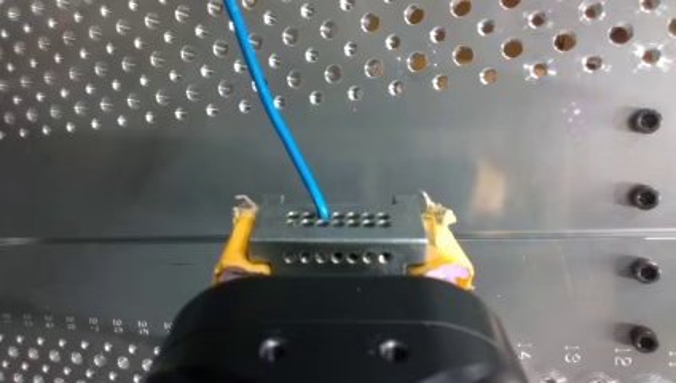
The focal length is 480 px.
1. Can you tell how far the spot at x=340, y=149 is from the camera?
About 235 millimetres.
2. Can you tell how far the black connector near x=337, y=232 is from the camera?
About 114 millimetres.
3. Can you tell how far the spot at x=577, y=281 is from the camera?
About 209 millimetres.
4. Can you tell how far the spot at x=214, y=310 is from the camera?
About 81 millimetres.
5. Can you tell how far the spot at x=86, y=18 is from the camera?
About 271 millimetres.
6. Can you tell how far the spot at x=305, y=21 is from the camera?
About 229 millimetres.
